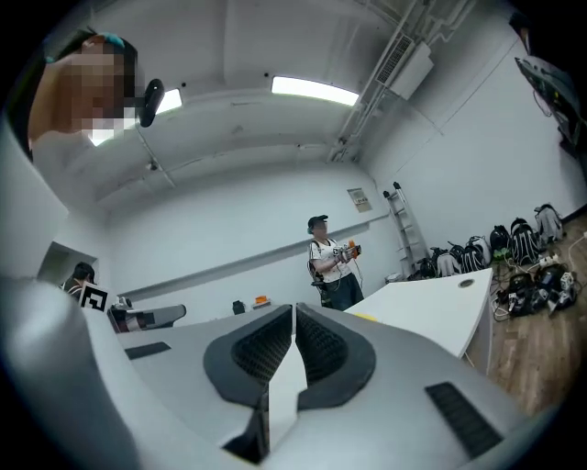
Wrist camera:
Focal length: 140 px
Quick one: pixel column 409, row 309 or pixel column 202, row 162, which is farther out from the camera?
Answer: pixel column 202, row 162
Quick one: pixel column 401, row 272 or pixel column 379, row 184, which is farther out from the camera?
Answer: pixel column 379, row 184
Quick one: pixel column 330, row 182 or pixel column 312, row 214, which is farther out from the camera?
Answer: pixel column 330, row 182
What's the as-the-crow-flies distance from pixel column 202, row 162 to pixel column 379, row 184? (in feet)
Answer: 12.2
